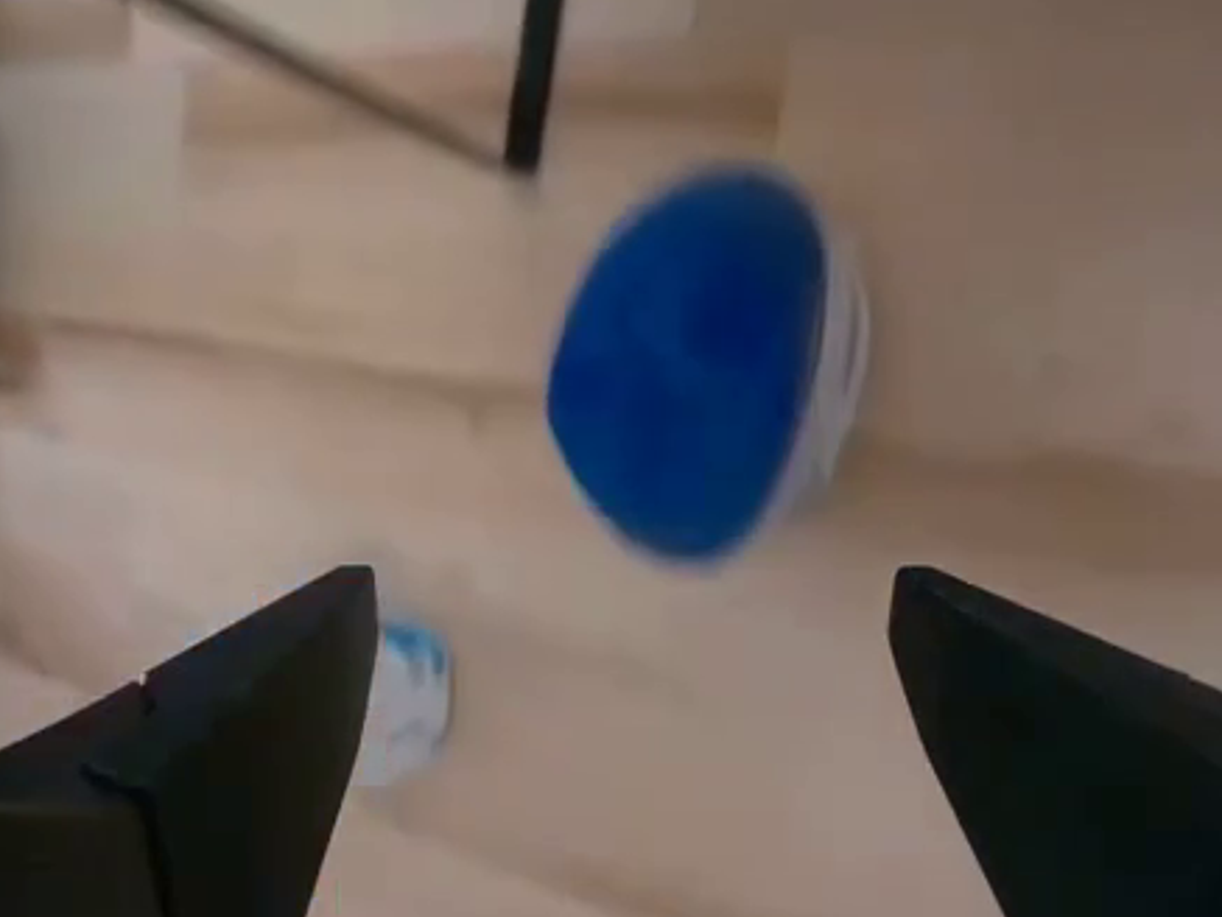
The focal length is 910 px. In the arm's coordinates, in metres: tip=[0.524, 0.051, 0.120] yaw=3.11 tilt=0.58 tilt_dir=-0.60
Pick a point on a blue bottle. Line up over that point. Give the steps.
Blue bottle: at (697, 403)
Going straight down, the gripper lands at: (779, 532)
Gap right in the picture: about -0.006 m
Gap up in the picture: about 0.023 m
Picture right, in the arm's axes = (cos(yaw), sin(yaw)) = (cos(3.11), sin(3.11)) = (-1.000, 0.032)
Picture up, in the arm's axes = (-sin(yaw), cos(yaw)) = (-0.032, -1.000)
Move = gap right * picture right + gap up * picture up = -0.006 * (-1.000, 0.032) + 0.023 * (-0.032, -1.000) = (0.005, -0.023) m
New position = tip + move = (0.524, 0.051) + (0.005, -0.023) = (0.529, 0.028) m
Length of the move = sqrt(0.005^2 + (-0.023)^2) = 0.024 m
Lined up before the move (within 0.02 m)? 0.024 >= 0.02, so no
